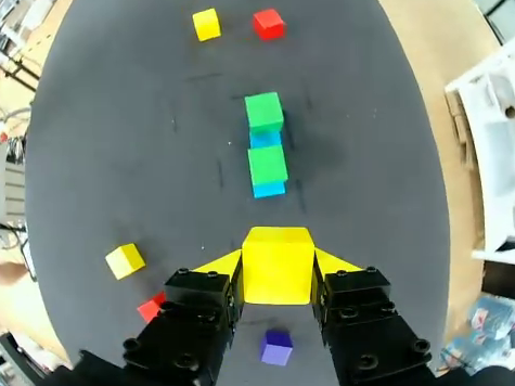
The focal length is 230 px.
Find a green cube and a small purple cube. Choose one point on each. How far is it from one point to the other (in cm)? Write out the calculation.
Green cube: at (268, 161), depth ≈ 19.3 cm
Small purple cube: at (277, 345), depth ≈ 19.5 cm
Gap in the image plane ≈ 19.9 cm
Depth gap = 19.5 - 19.3 = 0.2 cm
Distance = √(gap in the image plane² + depth gap²) = √(19.9² + 0.2²) = 19.9 cm
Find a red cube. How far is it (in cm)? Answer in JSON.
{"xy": [270, 27], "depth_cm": 25.1}
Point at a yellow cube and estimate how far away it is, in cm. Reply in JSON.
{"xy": [207, 27], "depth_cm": 24.5}
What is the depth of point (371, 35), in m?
0.302
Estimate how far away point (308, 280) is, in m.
0.091
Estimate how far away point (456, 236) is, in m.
1.057
